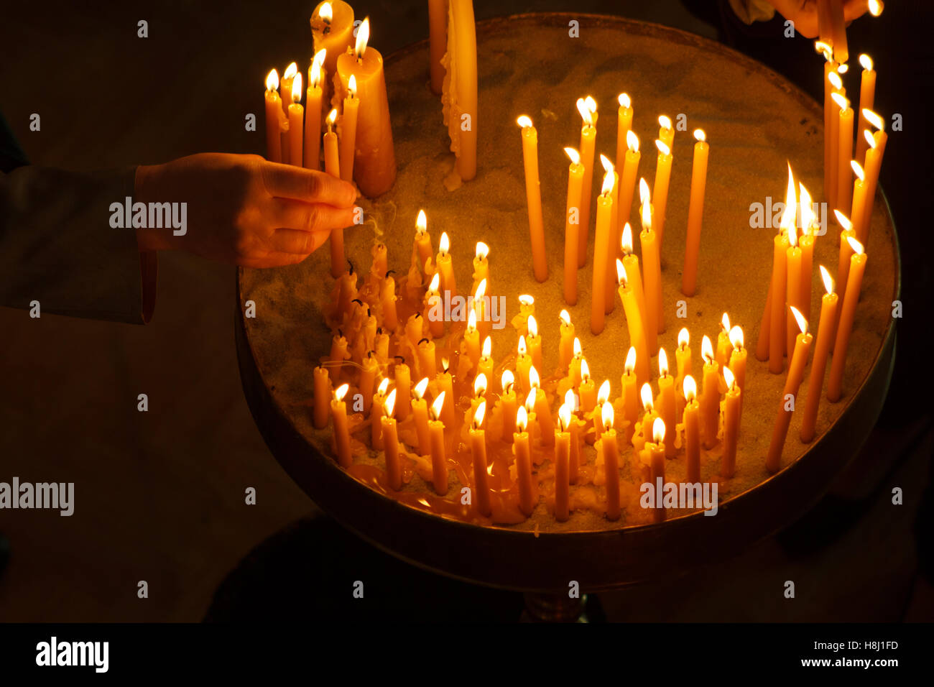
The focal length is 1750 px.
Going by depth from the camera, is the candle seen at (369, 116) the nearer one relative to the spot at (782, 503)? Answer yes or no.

No.

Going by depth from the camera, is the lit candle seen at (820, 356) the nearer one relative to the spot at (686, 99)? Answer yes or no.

Yes.

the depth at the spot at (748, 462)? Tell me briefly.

About 4.2 feet from the camera.

